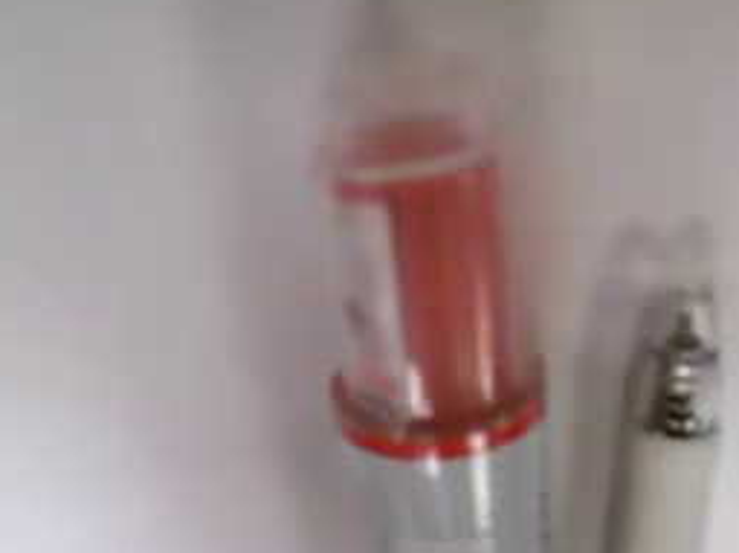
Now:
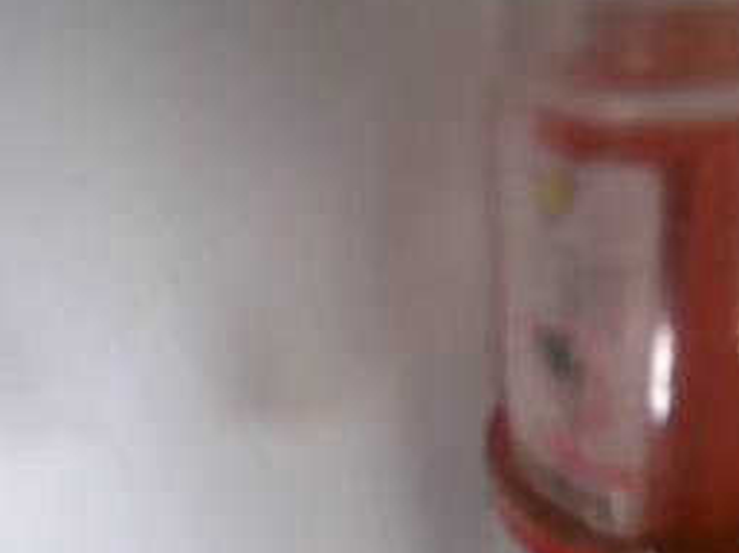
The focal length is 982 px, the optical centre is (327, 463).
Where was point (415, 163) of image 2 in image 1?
[288, 221]
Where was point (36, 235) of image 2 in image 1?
[55, 265]
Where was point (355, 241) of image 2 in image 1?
[253, 269]
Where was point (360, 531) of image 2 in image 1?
[266, 473]
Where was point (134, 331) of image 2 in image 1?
[115, 328]
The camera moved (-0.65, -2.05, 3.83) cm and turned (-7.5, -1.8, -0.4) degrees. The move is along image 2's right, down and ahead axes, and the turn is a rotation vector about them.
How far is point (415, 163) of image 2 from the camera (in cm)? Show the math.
In image 1: (288, 221)
Lens distortion: small
Without the rotation = (288, 221) rotated by (7.5, 1.8, 0.4) degrees = (320, 79)
Disparity in x = 320 - 415 = -95 px
Pixels from centre = 320 - 327 = -7 px
Depth = (focal length * move right - pixels from centre * move ahead) / disparity = (982 * (-0.65) - (-7) * 3.83) / (-95) = (-638.3 - (-26.81)) / (-95) = -611.49 / (-95) = 6.4 cm
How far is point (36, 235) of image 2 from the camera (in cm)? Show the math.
In image 1: (55, 265)
Lens distortion: small
Without the rotation = (55, 265) rotated by (7.5, 1.8, 0.4) degrees = (81, 127)
Disparity in y = 127 - 235 = -108 px
Pixels from centre = 127 - 463 = -336 px
Depth = (focal length * move down - pixels from centre * move ahead) / disparity = (982 * (-2.05) - (-336) * 3.83) / (-108) = (-2013.1 - (-1286.88)) / (-108) = -726.22 / (-108) = 6.7 cm
